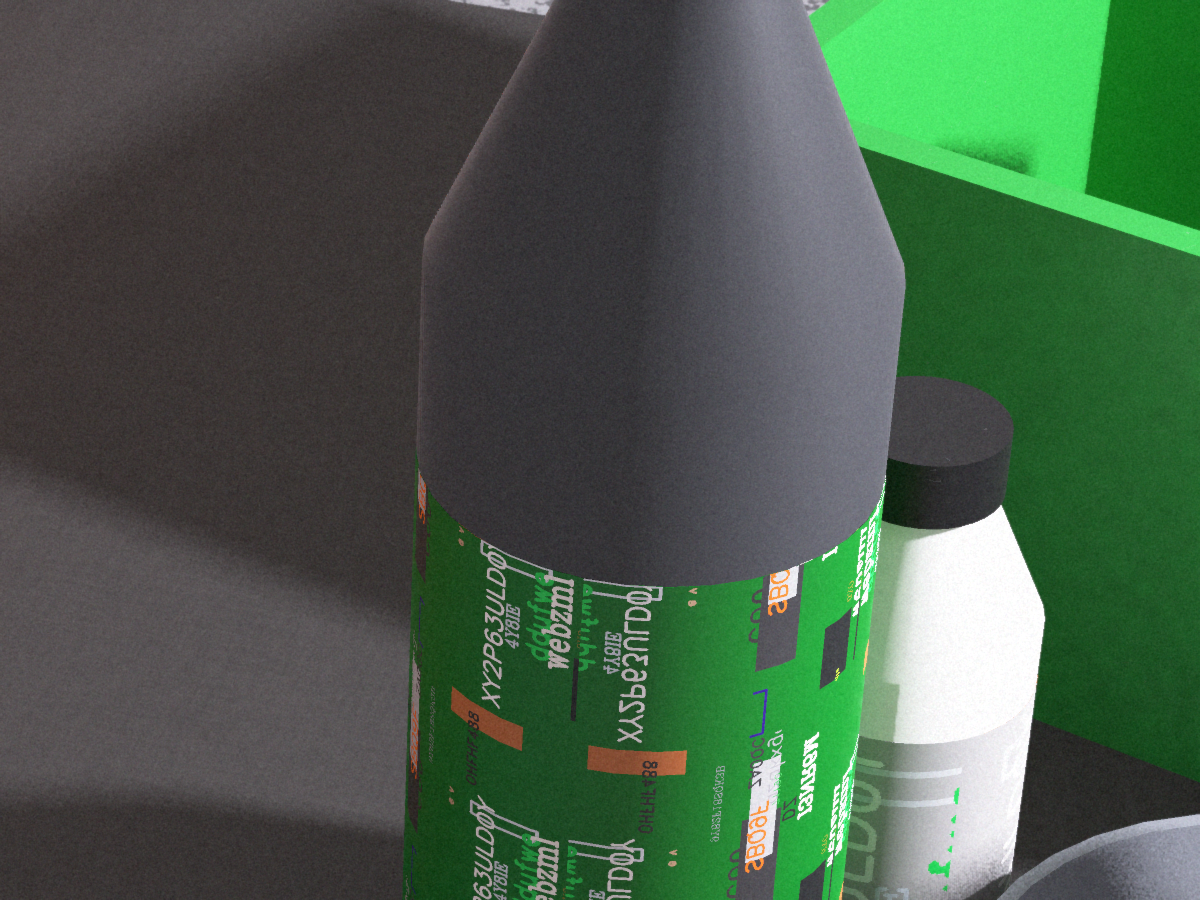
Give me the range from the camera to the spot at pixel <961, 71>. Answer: 0.910 metres
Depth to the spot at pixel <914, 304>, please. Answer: 0.811 metres
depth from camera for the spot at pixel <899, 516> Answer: 0.691 metres
